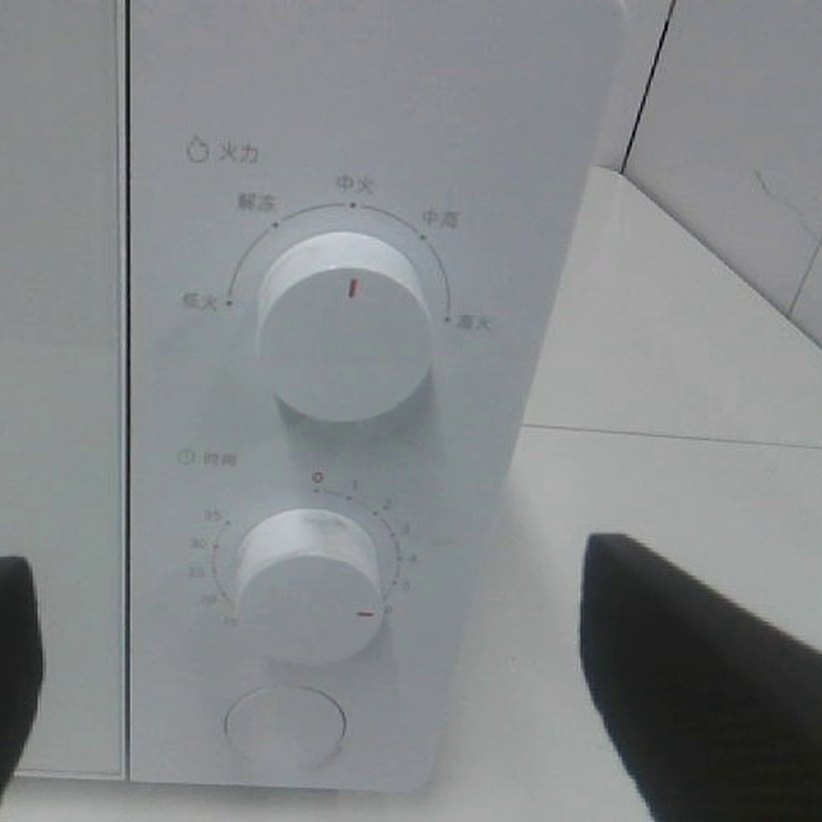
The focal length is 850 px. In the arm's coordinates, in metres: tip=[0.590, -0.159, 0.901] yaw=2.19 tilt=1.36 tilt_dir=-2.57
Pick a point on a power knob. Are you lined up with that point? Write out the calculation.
Power knob: pixel (351, 327)
Where the gripper would land if lowered straight down: below the picture
Gap right in the picture ≈ 0.005 m
Gap up in the picture ≈ 0.075 m
Picture right, in the arm's axes = (cos(yaw), sin(yaw)) = (cos(2.19), sin(2.19)) = (-0.580, 0.814)
Picture up, in the arm's axes = (-sin(yaw), cos(yaw)) = (-0.814, -0.580)
Move = gap right * picture right + gap up * picture up = 0.005 * (-0.580, 0.814) + 0.075 * (-0.814, -0.580) = (-0.064, -0.039) m
Goal = tip + move = (0.590, -0.159) + (-0.064, -0.039) = (0.526, -0.198) m
Length of the move = sqrt((-0.064)^2 + (-0.039)^2) = 0.075 m
Lined up (within 0.02 m)? 0.075 >= 0.02, so no
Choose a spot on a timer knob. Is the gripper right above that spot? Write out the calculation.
Timer knob: pixel (305, 584)
Where the gripper would land if lowered straight down: below the picture
Gap right in the picture ≈ 0.010 m
Gap up in the picture ≈ 0.069 m
Picture right, in the arm's axes = (cos(yaw), sin(yaw)) = (cos(2.19), sin(2.19)) = (-0.580, 0.814)
Picture up, in the arm's axes = (-sin(yaw), cos(yaw)) = (-0.814, -0.580)
Move = gap right * picture right + gap up * picture up = 0.010 * (-0.580, 0.814) + 0.069 * (-0.814, -0.580) = (-0.062, -0.032) m
Goal = tip + move = (0.590, -0.159) + (-0.062, -0.032) = (0.528, -0.191) m
Length of the move = sqrt((-0.062)^2 + (-0.032)^2) = 0.070 m
Lined up (within 0.02 m)? 0.070 >= 0.02, so no
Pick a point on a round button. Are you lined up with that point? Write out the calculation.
Round button: pixel (286, 725)
Where the gripper would land if lowered straight down: below the picture
Gap right in the picture ≈ 0.019 m
Gap up in the picture ≈ 0.081 m
Picture right, in the arm's axes = (cos(yaw), sin(yaw)) = (cos(2.19), sin(2.19)) = (-0.580, 0.814)
Picture up, in the arm's axes = (-sin(yaw), cos(yaw)) = (-0.814, -0.580)
Move = gap right * picture right + gap up * picture up = 0.019 * (-0.580, 0.814) + 0.081 * (-0.814, -0.580) = (-0.077, -0.032) m
Goal = tip + move = (0.590, -0.159) + (-0.077, -0.032) = (0.513, -0.191) m
Length of the move = sqrt((-0.077)^2 + (-0.032)^2) = 0.083 m
Lined up (within 0.02 m)? 0.083 >= 0.02, so no
